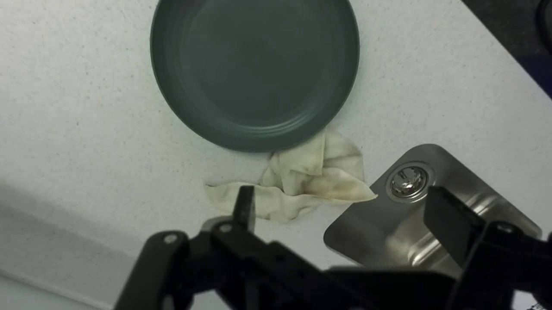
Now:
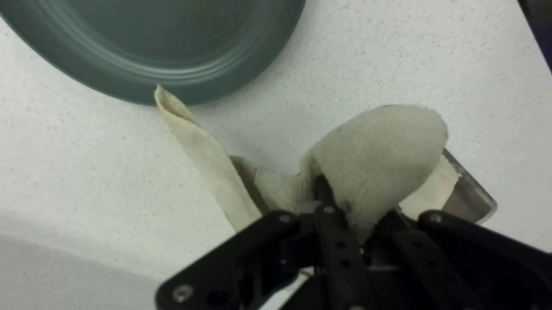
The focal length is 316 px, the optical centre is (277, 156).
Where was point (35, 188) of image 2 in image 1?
[158, 217]
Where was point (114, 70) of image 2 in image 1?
[225, 130]
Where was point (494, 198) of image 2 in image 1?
[535, 224]
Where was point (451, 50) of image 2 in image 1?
[470, 99]
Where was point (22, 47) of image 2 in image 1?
[168, 119]
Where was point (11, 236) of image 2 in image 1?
[134, 257]
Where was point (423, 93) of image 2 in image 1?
[451, 133]
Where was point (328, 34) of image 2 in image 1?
[372, 95]
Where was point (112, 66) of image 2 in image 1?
[224, 127]
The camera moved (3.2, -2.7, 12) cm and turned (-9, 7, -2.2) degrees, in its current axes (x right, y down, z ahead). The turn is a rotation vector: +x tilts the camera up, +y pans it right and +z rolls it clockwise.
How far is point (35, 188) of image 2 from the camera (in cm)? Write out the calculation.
In image 1: (158, 217)
Lens distortion: small
Corrected for the turn = (158, 217) rotated by (9, -7, 2.2) degrees = (113, 163)
Disparity in x = 113 - 35 = 78 px
Pixels from centre = 113 - 277 = -164 px
Depth = (focal length * move right - pixels from centre * move ahead) / disparity = (316 * 3.2 - (-164) * 12) / 78 = (1011.2 - (-1968)) / 78 = 2979.2 / 78 = 38.2 cm
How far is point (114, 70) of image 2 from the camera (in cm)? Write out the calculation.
In image 1: (225, 130)
Lens distortion: small
Corrected for the turn = (225, 130) rotated by (9, -7, 2.2) degrees = (184, 75)
Disparity in x = 184 - 114 = 70 px
Pixels from centre = 184 - 277 = -93 px
Depth = (focal length * move right - pixels from centre * move ahead) / disparity = (316 * 3.2 - (-93) * 12) / 70 = (1011.2 - (-1116)) / 70 = 2127.2 / 70 = 30.4 cm
